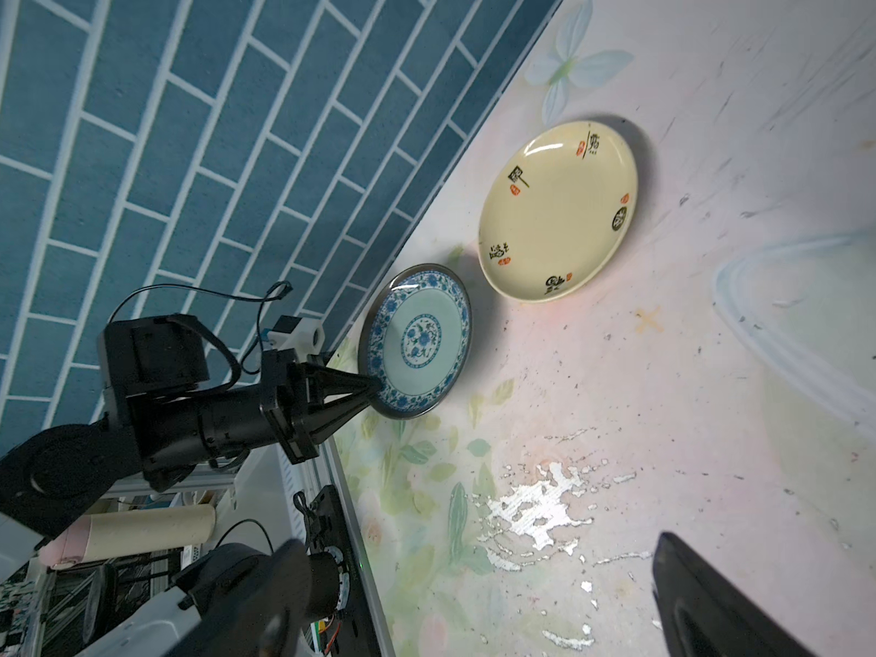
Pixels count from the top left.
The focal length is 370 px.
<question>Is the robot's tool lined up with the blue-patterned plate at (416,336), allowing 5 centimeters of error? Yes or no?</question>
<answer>no</answer>
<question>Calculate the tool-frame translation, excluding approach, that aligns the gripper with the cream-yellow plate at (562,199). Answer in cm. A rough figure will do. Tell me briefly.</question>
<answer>You'd move 8 centimeters to the right and 4 centimeters up.</answer>
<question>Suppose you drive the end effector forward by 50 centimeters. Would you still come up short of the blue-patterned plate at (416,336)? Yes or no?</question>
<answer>no</answer>
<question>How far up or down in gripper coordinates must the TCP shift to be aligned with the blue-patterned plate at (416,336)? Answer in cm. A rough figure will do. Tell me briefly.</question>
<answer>It's 8 centimeters down.</answer>
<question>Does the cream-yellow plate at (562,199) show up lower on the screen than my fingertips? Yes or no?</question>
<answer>No.</answer>
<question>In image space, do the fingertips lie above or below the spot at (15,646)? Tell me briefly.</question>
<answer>In the picture, the fingertips are above the spot at (15,646).</answer>
